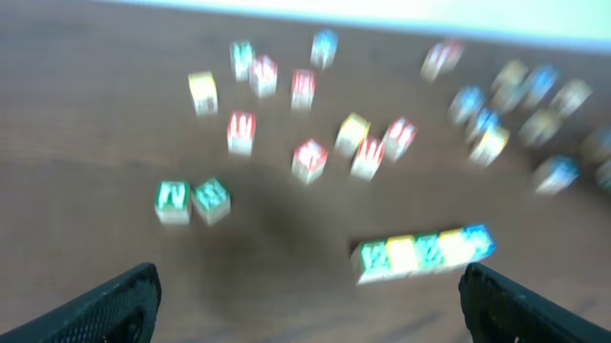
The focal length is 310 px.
For the next grasp on the green cube @ (173, 205), shift left or shift right?
Answer:
left
Work out how far the gripper fingertips are from the yellow block @ (399, 244). [centimeters]
Answer:
24.9 cm
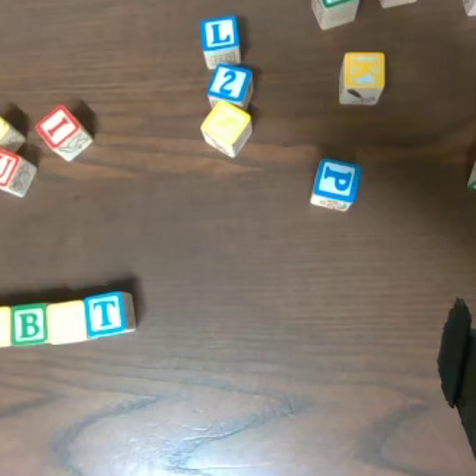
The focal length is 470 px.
For the next grasp on the yellow block @ (65, 312), shift left or shift right?
Answer:
left
Work out how far the gripper fingertips are from the yellow cube @ (225, 127). [centimeters]
Answer:
29.4 cm
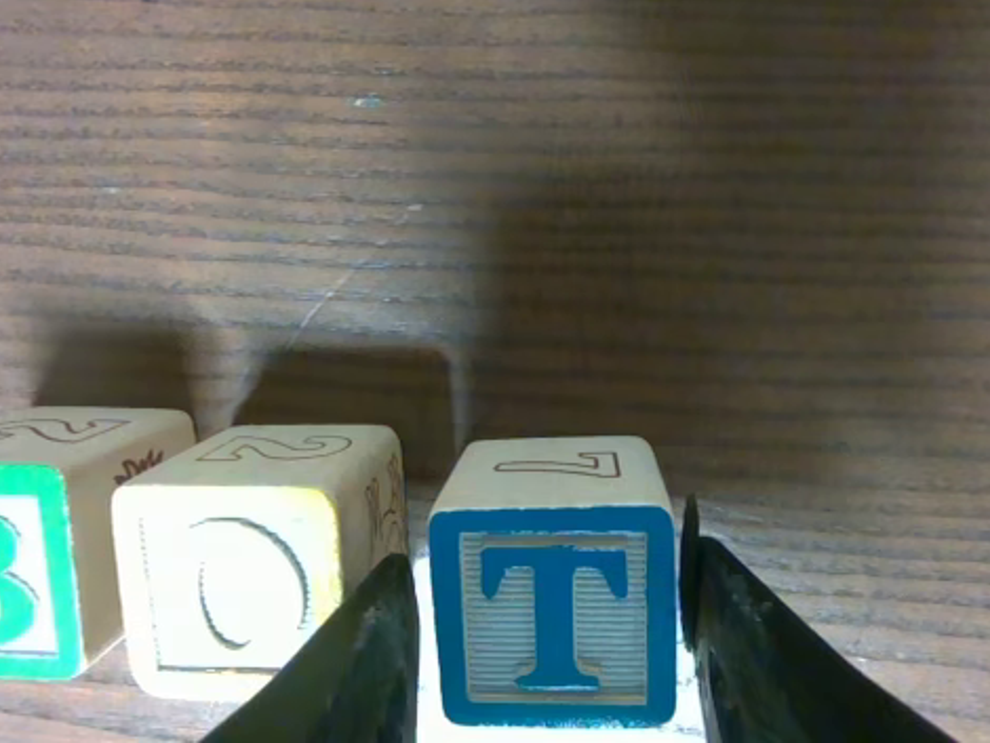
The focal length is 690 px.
Work out how far the gripper fingertips are from the blue-edged block @ (550, 514). [centimeters]
Answer:
2.4 cm
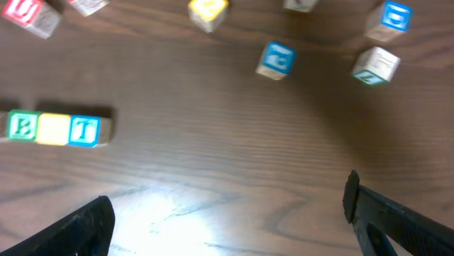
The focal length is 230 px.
Work out how far the gripper fingertips are from the yellow cube @ (203, 18). [centimeters]
Answer:
22.2 cm
